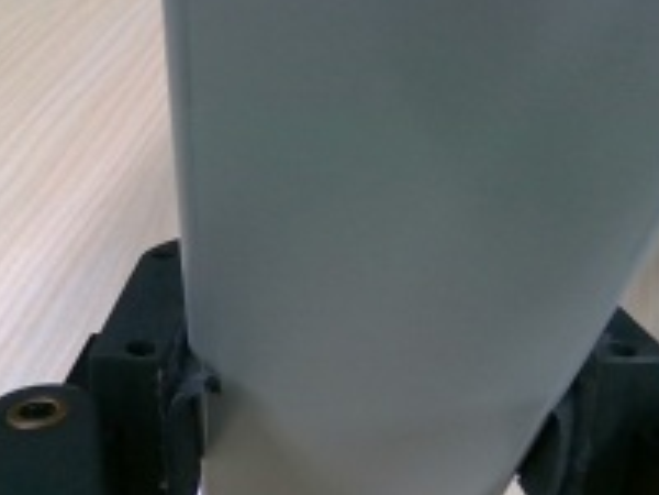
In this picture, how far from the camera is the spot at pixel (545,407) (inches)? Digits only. 3.2
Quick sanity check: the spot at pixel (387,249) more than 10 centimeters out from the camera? No.
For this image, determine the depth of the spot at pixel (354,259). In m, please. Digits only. 0.069
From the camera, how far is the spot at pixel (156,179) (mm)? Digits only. 391
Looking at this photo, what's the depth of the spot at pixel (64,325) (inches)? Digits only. 12.7
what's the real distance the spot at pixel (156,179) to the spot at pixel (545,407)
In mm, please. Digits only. 337
